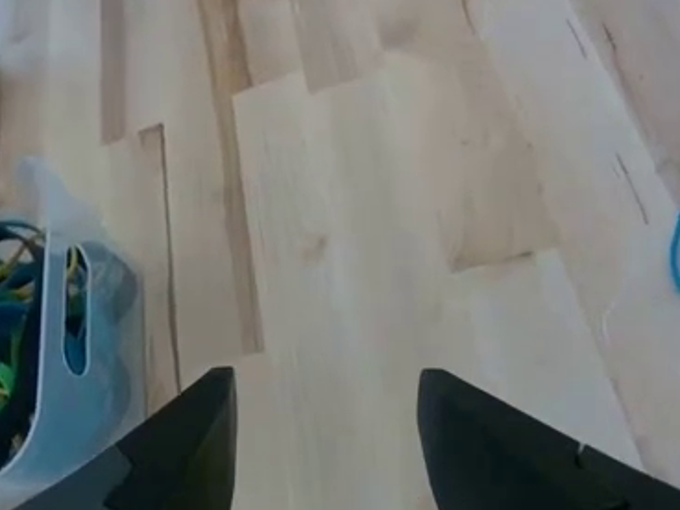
(1) On which side, left or right, of the fingers is the bin at (21, 368)? Reply in plain English.
Solution: To line up with the bin at (21, 368), the gripper must shift left.
(2) Find the distance between the bin at (21, 368) and the camera. Reply in plain English.
Solution: From where the picture was taken, the bin at (21, 368) is about 0.246 metres away.
